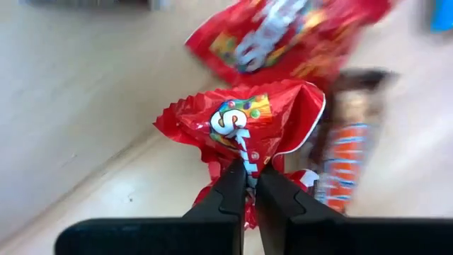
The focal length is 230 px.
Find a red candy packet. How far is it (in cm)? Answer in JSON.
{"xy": [270, 41], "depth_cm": 9.9}
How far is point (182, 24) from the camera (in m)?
0.109
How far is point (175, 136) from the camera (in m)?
0.101
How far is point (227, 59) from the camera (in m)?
0.107
